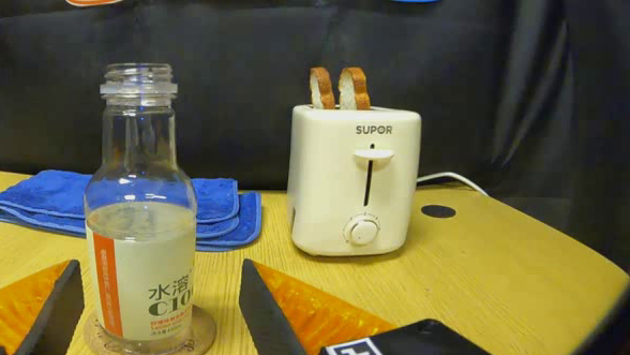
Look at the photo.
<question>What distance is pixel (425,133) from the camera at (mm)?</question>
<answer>568 millimeters</answer>
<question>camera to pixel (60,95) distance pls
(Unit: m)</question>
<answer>0.436 meters</answer>
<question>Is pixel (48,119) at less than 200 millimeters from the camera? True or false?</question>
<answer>false</answer>
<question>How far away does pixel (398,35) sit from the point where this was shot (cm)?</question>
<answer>50.0 centimeters</answer>
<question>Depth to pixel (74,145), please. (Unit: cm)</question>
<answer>47.6 centimeters</answer>
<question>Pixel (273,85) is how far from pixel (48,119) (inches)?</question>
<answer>15.7 inches</answer>
